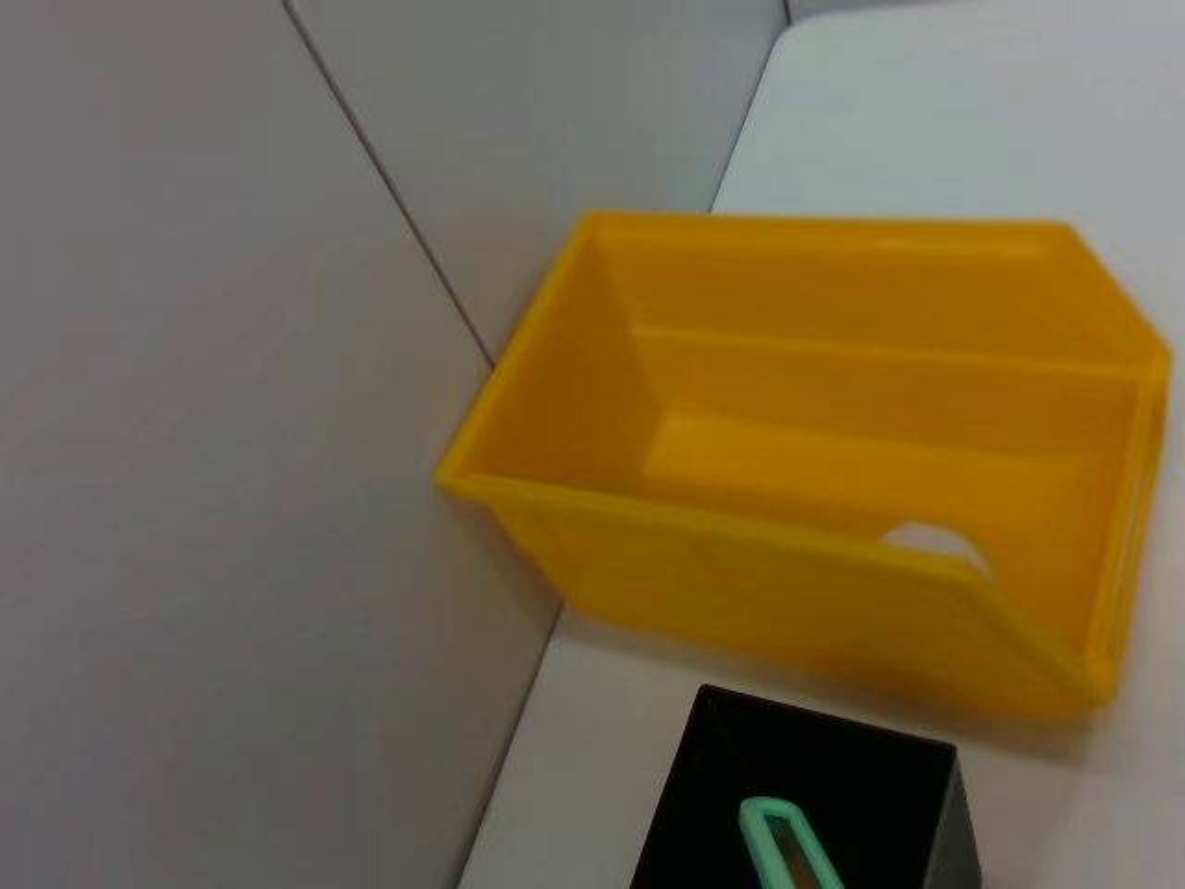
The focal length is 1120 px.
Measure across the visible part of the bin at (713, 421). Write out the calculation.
True size ≈ 16.4 cm
Opposite edges: (764, 655), (841, 222)
Size in the image = √((841 - 764)² + (655 - 222)²) = 440 px
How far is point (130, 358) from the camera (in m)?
0.280
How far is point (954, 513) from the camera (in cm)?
45.7
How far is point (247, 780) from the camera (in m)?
0.329
